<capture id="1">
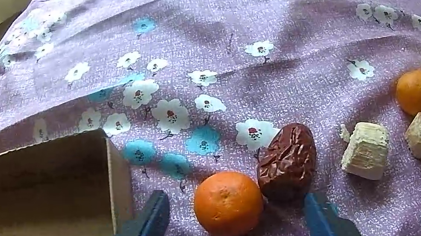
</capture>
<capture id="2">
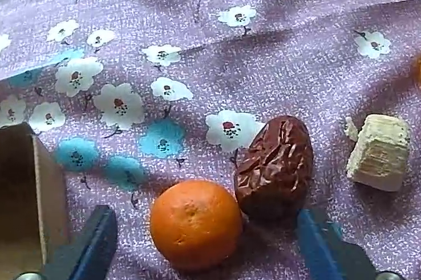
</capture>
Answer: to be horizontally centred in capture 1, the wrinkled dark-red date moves left.
